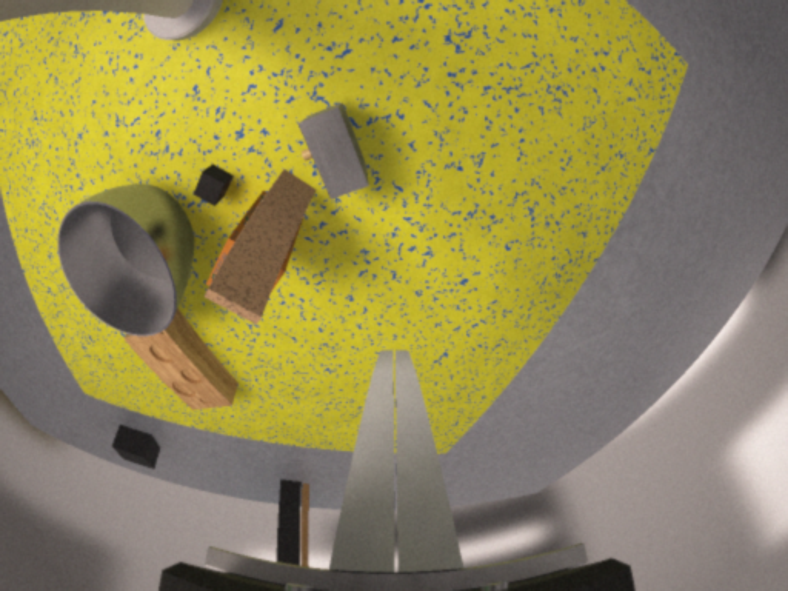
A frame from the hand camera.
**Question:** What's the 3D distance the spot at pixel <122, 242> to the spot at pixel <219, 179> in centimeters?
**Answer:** about 21cm

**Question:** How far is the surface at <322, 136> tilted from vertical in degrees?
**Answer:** about 90°

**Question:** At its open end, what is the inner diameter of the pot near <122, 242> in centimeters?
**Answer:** about 18cm

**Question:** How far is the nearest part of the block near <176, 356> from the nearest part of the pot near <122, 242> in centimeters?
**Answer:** about 3cm

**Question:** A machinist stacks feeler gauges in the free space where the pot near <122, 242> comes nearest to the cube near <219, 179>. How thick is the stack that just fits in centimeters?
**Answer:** about 3cm

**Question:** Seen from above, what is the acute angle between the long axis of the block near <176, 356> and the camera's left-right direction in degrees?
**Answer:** about 77°

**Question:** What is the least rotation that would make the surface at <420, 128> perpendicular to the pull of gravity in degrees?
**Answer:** about 0°

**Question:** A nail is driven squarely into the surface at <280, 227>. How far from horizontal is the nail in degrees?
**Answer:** about 12°

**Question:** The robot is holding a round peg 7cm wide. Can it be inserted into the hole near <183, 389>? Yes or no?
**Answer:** no

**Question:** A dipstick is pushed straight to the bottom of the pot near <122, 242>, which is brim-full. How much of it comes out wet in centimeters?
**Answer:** about 10cm

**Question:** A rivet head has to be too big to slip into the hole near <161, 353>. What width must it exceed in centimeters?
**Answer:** about 4cm

